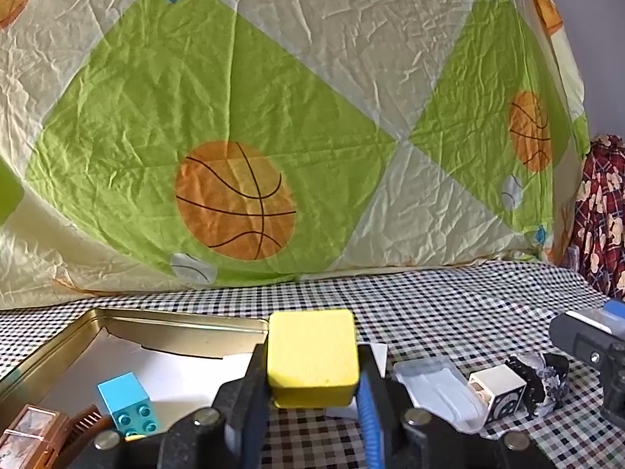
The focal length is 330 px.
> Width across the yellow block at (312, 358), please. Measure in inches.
1.2 inches
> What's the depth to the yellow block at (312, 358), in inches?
4.1 inches
